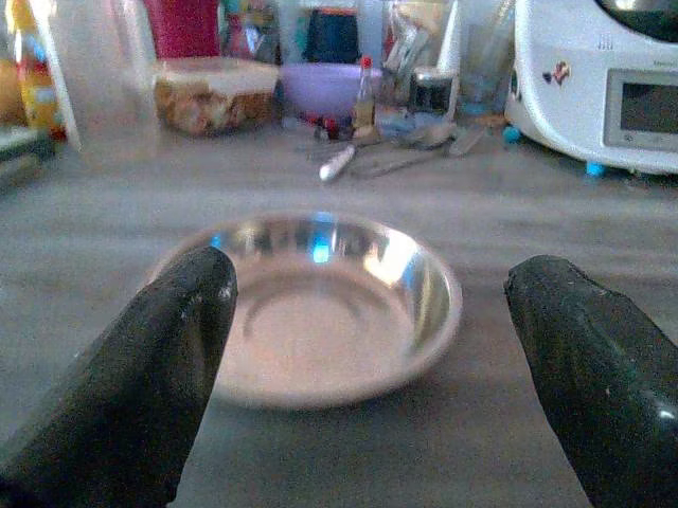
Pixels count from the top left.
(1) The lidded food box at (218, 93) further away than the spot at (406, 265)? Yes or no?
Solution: yes
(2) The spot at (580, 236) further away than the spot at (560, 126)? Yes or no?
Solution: no
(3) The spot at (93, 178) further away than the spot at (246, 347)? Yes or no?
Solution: yes
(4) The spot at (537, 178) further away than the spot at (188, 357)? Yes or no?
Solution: yes
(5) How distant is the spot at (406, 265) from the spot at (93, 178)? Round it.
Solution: 11 inches
